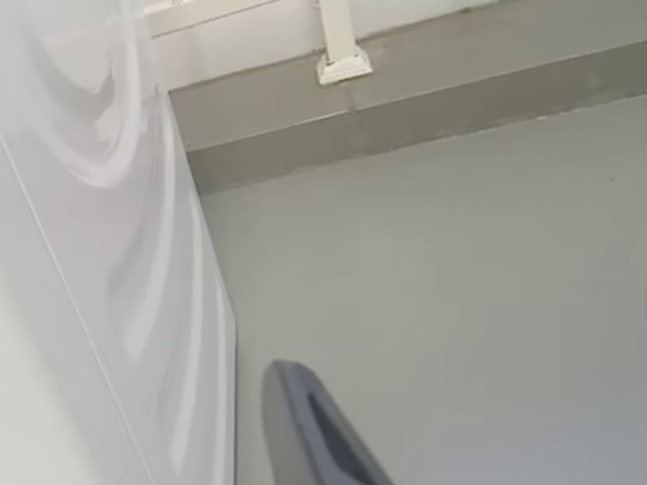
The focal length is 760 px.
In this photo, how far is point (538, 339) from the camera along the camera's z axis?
27.83 inches

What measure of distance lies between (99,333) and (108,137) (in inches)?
5.17

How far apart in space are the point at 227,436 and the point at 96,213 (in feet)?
0.975

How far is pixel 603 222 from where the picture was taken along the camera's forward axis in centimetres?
82.2

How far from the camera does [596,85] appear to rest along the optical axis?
98.2 centimetres

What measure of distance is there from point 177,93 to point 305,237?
31.4cm

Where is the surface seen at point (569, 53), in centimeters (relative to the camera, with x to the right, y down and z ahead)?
(26.5, -21.4, 97.7)

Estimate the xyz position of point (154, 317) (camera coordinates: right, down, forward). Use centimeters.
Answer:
(-9.9, 4.6, 45.7)

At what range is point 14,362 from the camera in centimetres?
27.1

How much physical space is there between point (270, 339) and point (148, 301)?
314 millimetres

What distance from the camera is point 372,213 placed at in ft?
2.955

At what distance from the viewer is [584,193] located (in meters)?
0.865

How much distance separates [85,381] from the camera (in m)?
0.317

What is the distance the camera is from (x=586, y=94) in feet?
3.233

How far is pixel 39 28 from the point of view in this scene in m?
0.336

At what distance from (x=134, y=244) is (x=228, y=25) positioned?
2.132ft

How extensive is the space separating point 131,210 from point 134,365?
0.329 ft

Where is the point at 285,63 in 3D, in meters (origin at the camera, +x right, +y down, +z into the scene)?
(-0.052, -0.245, 1.078)
